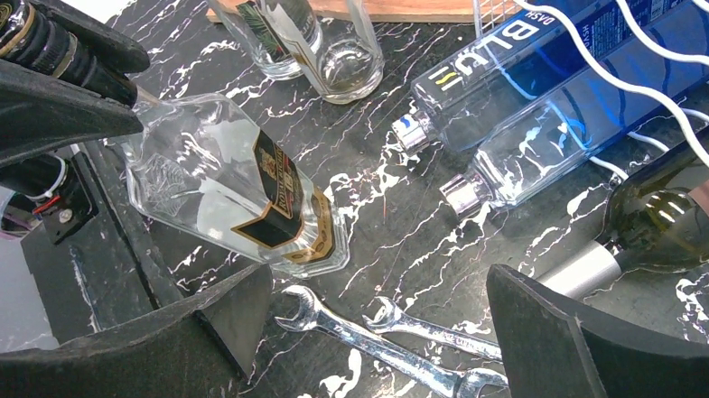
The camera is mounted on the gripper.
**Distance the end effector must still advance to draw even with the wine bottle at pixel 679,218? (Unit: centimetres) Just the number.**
7.5

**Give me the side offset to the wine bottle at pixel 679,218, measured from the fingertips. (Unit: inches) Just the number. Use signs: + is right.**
7.5

